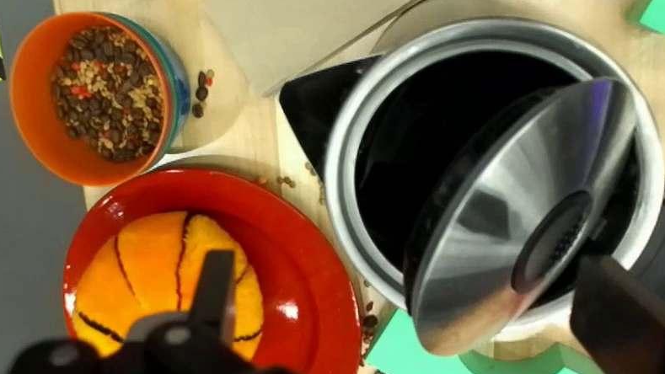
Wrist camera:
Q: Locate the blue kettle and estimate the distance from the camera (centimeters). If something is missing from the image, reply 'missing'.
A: missing
Q: The kettle at 503,190 is how far from the camera? I need it in centimeters. If something is missing from the image, reply 'missing'.
A: 17.0
